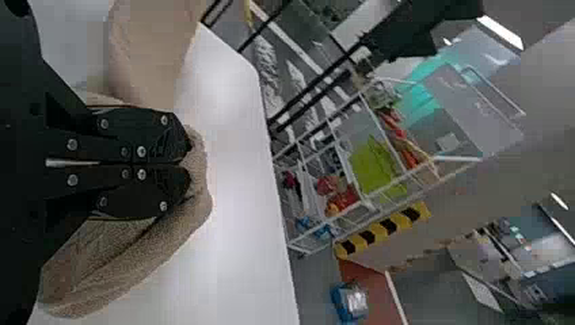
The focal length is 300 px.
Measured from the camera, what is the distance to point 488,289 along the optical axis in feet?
22.29

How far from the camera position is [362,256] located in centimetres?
248.2

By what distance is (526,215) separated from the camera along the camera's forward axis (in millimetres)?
9514

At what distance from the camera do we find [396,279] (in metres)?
3.09

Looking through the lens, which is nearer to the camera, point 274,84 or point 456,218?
point 456,218

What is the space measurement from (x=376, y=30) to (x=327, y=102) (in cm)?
308.1

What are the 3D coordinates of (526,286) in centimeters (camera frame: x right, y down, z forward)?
(811.3, 433.2, 1007.9)

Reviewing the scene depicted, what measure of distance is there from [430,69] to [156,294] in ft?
8.84

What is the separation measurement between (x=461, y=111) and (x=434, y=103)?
68.7 cm

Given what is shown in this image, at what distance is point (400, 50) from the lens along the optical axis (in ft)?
6.68

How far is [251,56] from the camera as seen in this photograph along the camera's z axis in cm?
357.8

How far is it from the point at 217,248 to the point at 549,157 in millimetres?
2217

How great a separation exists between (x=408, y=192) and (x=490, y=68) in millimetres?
1268

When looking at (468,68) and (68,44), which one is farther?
(468,68)

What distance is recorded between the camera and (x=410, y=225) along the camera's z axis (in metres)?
2.19

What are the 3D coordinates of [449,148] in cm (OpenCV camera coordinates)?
(112.6, -9.3, 209.3)

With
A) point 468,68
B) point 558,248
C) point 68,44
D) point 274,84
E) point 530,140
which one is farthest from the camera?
point 558,248

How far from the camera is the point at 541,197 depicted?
2184 millimetres

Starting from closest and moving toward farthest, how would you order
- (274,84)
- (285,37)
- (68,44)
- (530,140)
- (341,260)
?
(68,44)
(530,140)
(341,260)
(274,84)
(285,37)

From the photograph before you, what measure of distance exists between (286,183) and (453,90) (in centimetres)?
122.3

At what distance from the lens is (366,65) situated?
31.278 ft

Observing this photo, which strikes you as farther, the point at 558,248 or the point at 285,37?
the point at 558,248

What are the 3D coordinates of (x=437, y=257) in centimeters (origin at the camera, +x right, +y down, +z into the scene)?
(239.6, 159.7, 482.1)
